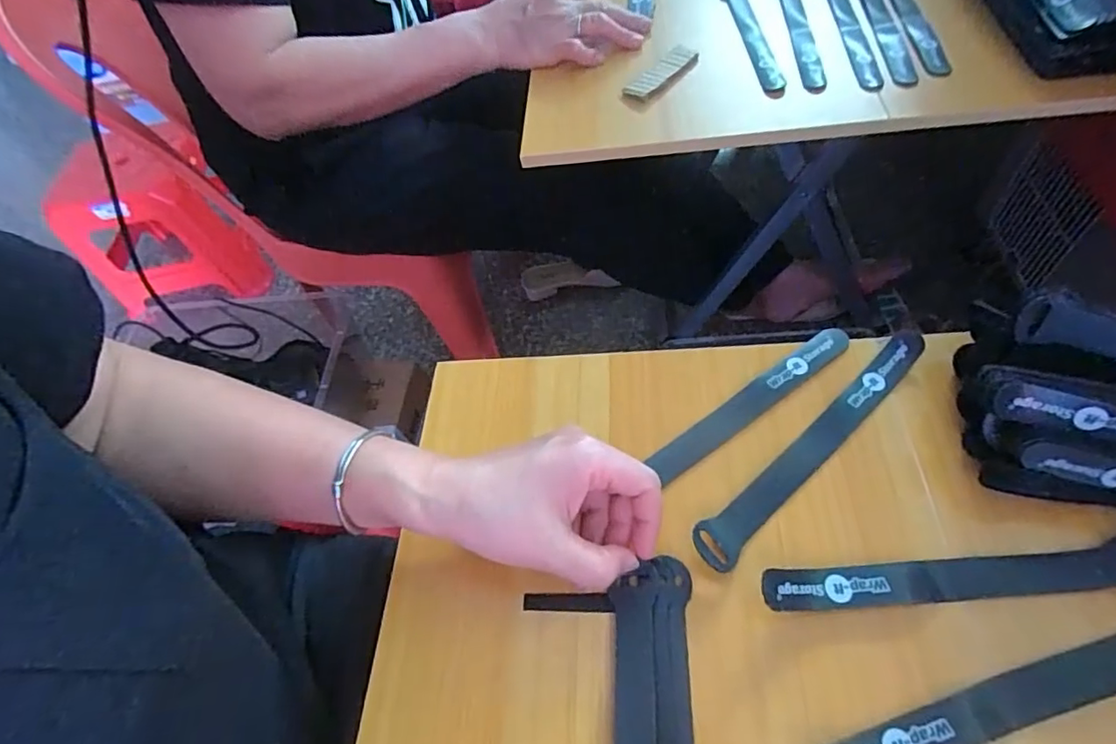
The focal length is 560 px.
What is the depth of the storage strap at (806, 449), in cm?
33.1
